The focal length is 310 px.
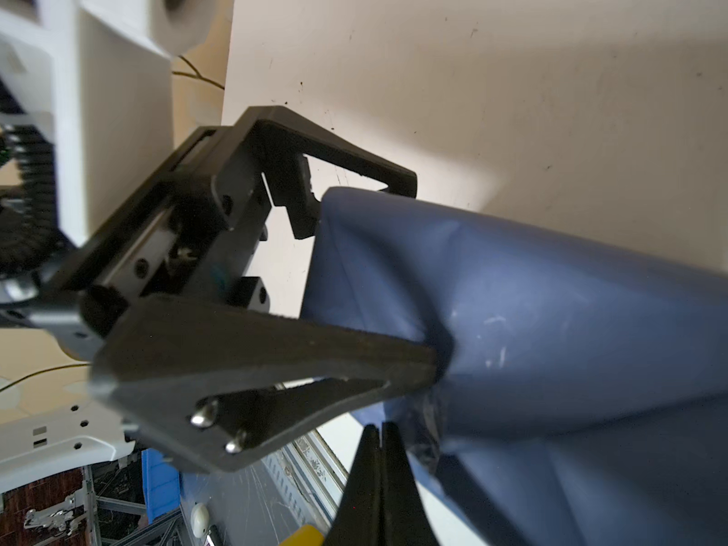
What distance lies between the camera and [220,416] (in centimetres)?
8.8

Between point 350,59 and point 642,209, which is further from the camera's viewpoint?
point 350,59

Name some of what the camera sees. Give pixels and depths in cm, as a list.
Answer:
- paper (596, 331): 6.2 cm

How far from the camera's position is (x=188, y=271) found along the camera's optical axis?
11.4cm

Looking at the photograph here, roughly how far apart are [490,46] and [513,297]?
201 millimetres

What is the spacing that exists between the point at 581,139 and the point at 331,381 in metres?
0.18

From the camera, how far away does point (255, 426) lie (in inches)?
4.06

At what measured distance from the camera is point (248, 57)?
444mm

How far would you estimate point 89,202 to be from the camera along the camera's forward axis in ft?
0.29

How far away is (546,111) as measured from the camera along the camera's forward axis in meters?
0.18

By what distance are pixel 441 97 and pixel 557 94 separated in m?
0.08

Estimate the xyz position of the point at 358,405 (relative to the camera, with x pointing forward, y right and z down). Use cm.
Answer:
(10.3, -0.1, 4.1)

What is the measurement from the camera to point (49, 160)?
94 millimetres

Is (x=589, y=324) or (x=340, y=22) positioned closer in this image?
(x=589, y=324)

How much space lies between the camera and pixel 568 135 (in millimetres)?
170

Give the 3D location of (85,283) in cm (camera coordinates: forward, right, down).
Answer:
(8.8, -7.6, 0.2)

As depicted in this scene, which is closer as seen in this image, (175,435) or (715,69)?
(175,435)

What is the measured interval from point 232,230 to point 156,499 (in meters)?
0.91
